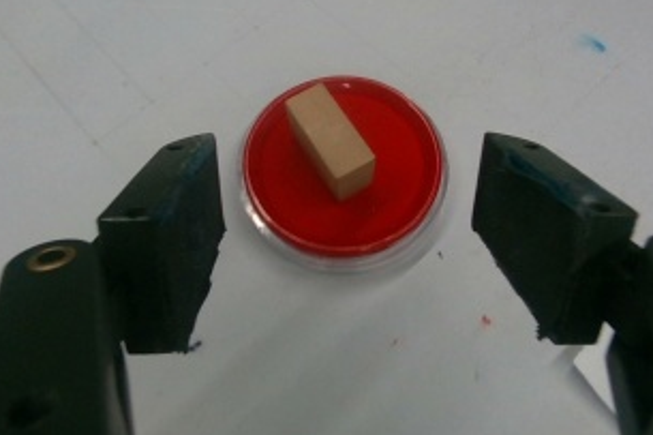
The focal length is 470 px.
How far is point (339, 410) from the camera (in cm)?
15.7
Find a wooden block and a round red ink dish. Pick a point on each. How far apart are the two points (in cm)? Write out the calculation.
Wooden block: pixel (337, 148), depth ≈ 15.2 cm
Round red ink dish: pixel (354, 234), depth ≈ 16.6 cm
Gap across the image ≈ 3.0 cm
Depth gap = 16.6 − 15.2 = 1.4 cm
Straight-line distance = √(gap across the image² + depth gap²) = √(3.0² + 1.4²) = 3.3 cm
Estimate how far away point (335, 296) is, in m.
0.172
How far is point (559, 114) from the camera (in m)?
0.198
